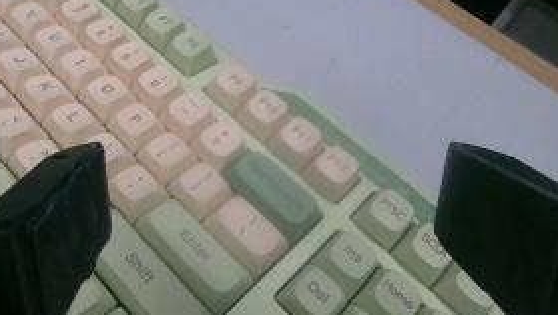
distance the surface at [0, 28] and the surface at [381, 224]
Use millimeters. Leave out the unit.
174
distance the surface at [513, 98] and the surface at [272, 314]
Use millimeters. Leave out the unit.
278
distance the surface at [545, 102] and the surface at [423, 142]
Use millimeters. Leave out the unit.
143
delta depth the surface at [545, 102] vs the surface at [381, 224] in millimeters? Leave out the unit.
181
